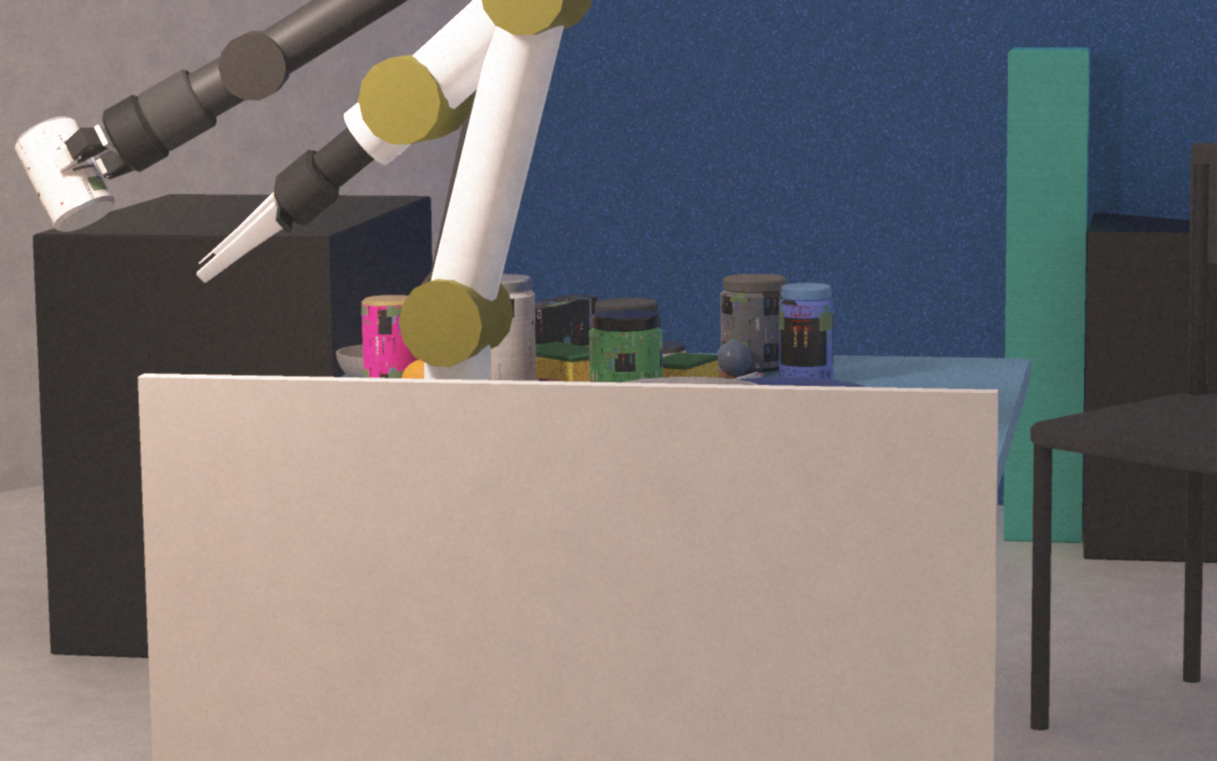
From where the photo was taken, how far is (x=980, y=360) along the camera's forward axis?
376.8cm

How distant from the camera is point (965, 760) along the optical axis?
2902 mm

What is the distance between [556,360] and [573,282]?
3348mm

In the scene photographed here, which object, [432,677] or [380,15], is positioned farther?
[380,15]

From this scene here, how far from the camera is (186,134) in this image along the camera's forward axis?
3261 mm

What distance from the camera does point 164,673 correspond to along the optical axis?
9.990ft

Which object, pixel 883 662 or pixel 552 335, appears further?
pixel 552 335

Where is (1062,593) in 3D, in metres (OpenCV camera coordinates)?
(0.811, 0.379, 5.269)

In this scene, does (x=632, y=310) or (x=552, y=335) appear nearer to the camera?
(x=632, y=310)

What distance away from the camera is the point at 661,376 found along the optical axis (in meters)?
3.318

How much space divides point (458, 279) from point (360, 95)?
21.9 cm

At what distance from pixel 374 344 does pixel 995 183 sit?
106.56 inches

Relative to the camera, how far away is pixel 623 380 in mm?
3290

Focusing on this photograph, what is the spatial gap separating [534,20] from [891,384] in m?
0.831

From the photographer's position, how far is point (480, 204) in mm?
3031

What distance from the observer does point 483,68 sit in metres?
3.029

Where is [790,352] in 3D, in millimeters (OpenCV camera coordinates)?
(220, -34, 3573)
